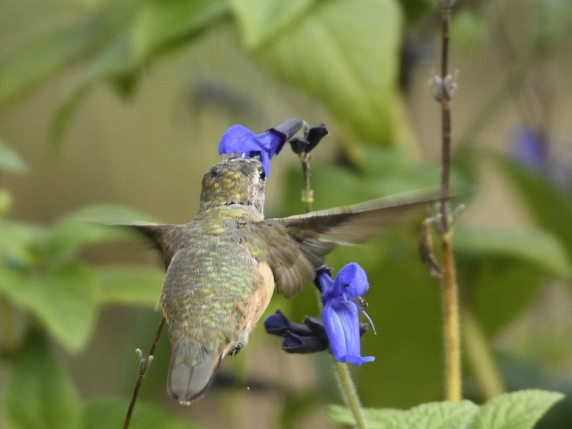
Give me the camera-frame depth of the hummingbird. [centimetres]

37.1 centimeters

